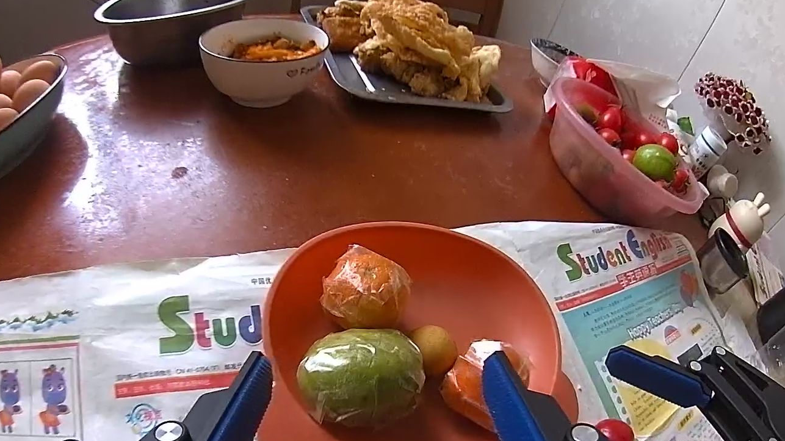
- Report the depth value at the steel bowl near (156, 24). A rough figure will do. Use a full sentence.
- From the look of it, the steel bowl near (156, 24) is 10 in from the camera.
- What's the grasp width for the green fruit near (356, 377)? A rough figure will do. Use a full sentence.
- The real-world width of the green fruit near (356, 377) is close to 2 in.
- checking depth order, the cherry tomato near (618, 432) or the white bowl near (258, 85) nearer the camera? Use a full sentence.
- From the camera's viewpoint, the closer of the cherry tomato near (618, 432) and the white bowl near (258, 85) is the cherry tomato.
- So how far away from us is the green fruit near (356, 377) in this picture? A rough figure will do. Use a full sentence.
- Seen from the camera, the green fruit near (356, 377) lies at a depth of 5 in.
